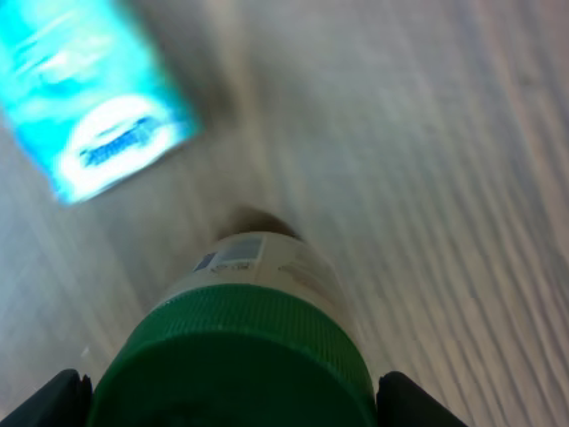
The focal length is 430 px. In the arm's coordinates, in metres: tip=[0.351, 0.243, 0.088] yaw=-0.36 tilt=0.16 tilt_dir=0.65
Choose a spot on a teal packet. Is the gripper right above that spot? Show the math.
Teal packet: pixel (61, 57)
Where the gripper would land: (245, 396)
Error right in the image ≈ -0.053 m
Error up in the image ≈ 0.076 m
Image right, in the arm's axes = (cos(yaw), sin(yaw)) = (cos(-0.36), sin(-0.36)) = (0.936, -0.352)
Image up, in the arm's axes = (-sin(yaw), cos(yaw)) = (0.352, 0.936)
Move = error right × image right + error up × image up = -0.053 × (0.936, -0.352) + 0.076 × (0.352, 0.936) = (-0.023, 0.090) m
Target = tip + move = (0.351, 0.243) + (-0.023, 0.090) = (0.328, 0.333) m
Distance to move = √((-0.023)² + 0.090²) = 0.093 m
Lined up (within 0.02 m)? 0.093 ≥ 0.02, so no
